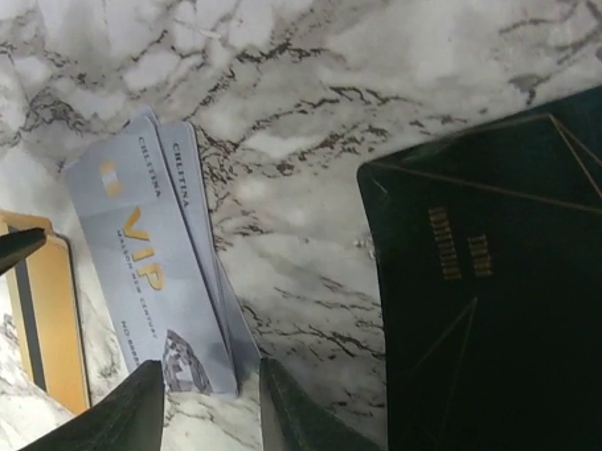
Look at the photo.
What is the fingertip distance to the black card at x=512, y=224? No need to be exact. Answer: 9cm
